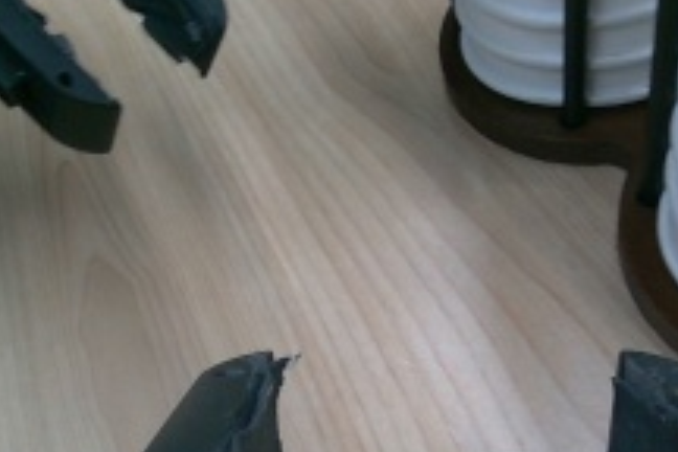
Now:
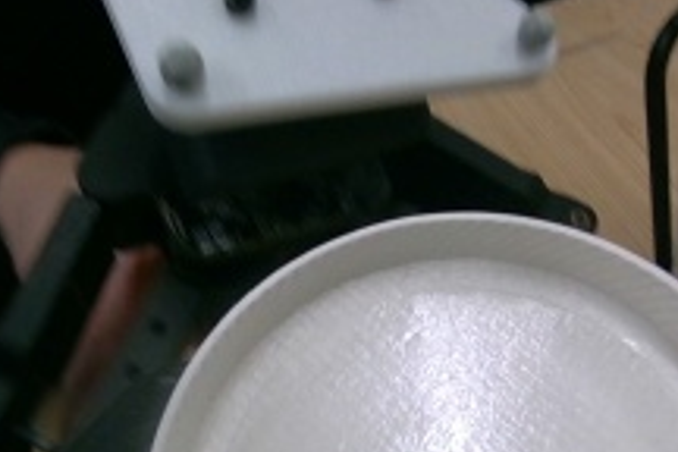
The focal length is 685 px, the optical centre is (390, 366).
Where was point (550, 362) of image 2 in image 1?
out of view
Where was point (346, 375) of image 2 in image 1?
out of view
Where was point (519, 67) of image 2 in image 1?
out of view
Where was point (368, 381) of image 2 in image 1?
out of view
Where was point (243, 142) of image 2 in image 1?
out of view
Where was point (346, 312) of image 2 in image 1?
out of view
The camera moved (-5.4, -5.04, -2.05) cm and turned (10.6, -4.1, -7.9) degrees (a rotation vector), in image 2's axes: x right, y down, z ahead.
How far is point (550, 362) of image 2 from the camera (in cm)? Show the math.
Same point in image 1: out of view, so can't triangulate
Estimated depth ≈ 7.9 cm
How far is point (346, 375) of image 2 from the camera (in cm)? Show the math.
Same point in image 1: out of view, so can't triangulate
Estimated depth ≈ 7.8 cm
